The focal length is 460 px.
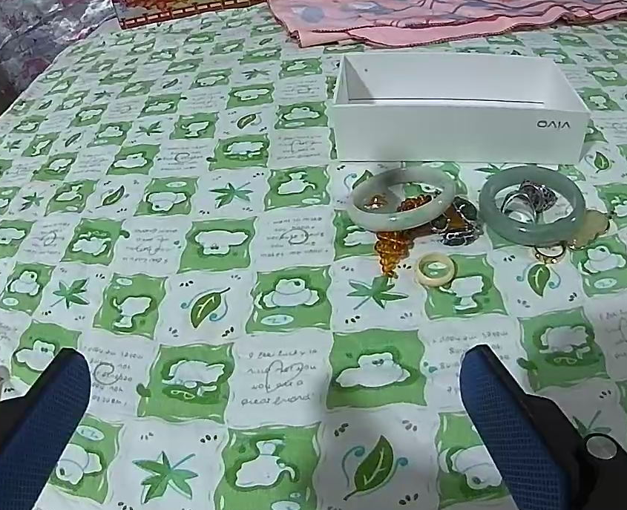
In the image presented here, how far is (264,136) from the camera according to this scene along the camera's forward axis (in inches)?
14.05

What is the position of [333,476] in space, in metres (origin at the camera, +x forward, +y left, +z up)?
(0.177, -0.010, -0.093)

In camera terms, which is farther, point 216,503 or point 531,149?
point 531,149

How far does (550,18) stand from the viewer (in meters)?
0.469

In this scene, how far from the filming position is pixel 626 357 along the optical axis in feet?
0.628

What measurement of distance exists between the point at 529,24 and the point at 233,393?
0.541 meters

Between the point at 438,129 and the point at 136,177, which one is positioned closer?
the point at 438,129

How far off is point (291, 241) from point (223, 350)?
0.082 metres

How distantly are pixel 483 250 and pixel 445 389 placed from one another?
93 millimetres

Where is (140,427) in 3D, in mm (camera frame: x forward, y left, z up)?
(197, 81, -85)

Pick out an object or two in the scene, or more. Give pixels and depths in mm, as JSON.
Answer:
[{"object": "table", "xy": [245, 238], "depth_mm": 281}]

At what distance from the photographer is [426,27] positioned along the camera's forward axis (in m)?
0.463

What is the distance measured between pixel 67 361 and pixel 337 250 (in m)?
0.188

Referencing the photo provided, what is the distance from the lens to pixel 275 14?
549 mm

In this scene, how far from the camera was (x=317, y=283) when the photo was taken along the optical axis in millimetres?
251

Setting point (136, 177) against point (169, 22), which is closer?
point (136, 177)

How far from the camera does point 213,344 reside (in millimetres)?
229

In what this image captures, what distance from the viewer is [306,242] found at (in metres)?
0.274
